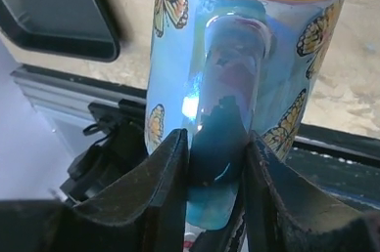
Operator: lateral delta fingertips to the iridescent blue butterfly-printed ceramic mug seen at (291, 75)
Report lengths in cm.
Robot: Something like 3.0 cm right.
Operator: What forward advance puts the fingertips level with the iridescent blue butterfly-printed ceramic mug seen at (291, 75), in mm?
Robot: Looks like 21 mm.
